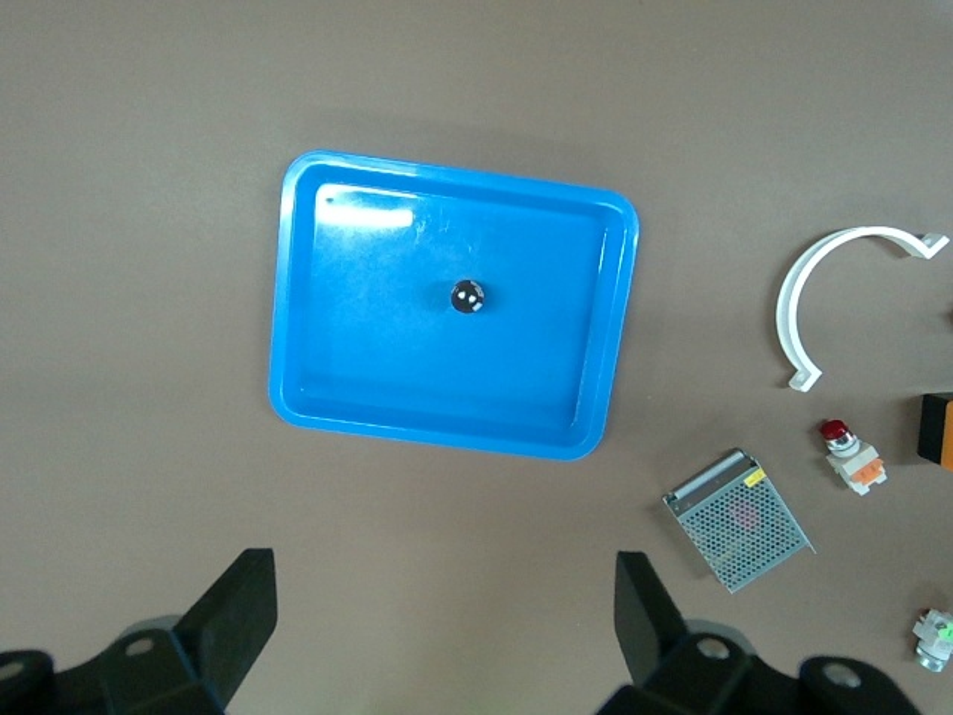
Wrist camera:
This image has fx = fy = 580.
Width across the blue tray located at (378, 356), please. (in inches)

13.3 in

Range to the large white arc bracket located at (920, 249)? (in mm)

551 mm

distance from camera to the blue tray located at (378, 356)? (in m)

0.590 m

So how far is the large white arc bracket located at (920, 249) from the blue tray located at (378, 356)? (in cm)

53.9 cm

